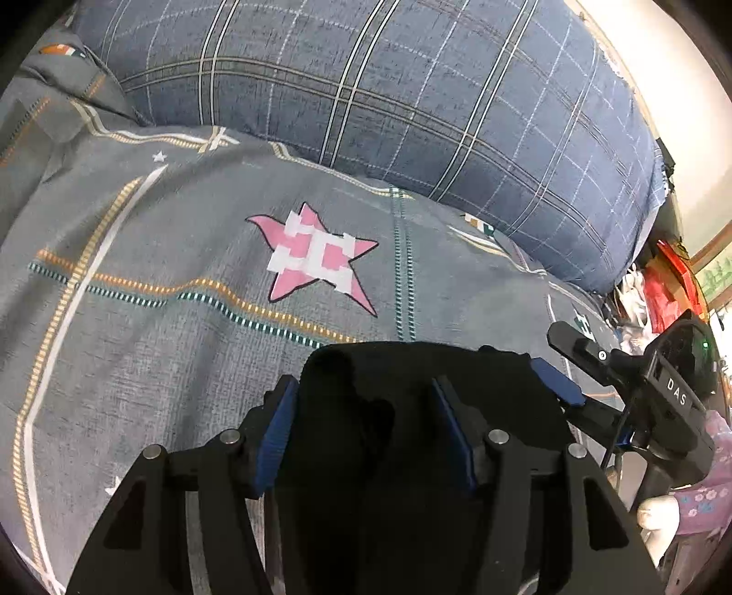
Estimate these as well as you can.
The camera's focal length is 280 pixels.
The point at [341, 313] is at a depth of 17.4cm.
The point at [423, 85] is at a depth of 23.4cm.
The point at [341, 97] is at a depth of 23.6cm.
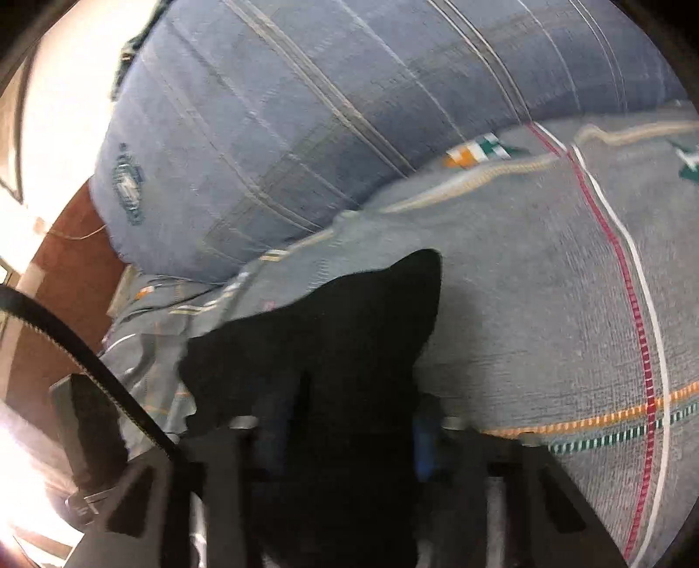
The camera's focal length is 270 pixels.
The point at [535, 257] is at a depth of 12.2cm.
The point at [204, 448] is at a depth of 6.5cm.
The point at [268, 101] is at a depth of 22.8cm.
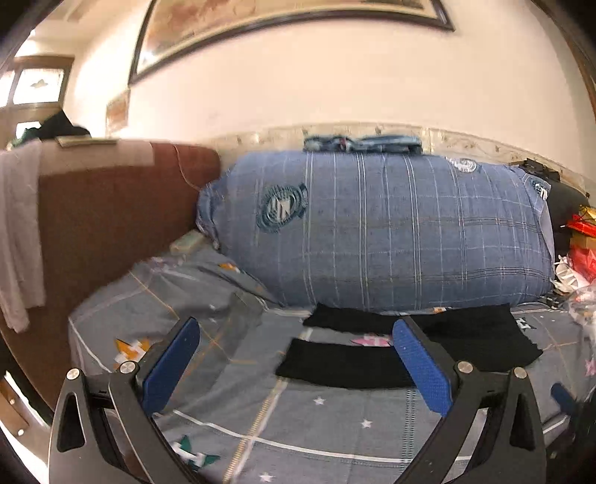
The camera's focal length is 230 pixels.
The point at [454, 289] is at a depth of 54.6cm.
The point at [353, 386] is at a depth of 33.3cm.
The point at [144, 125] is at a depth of 100.5cm.
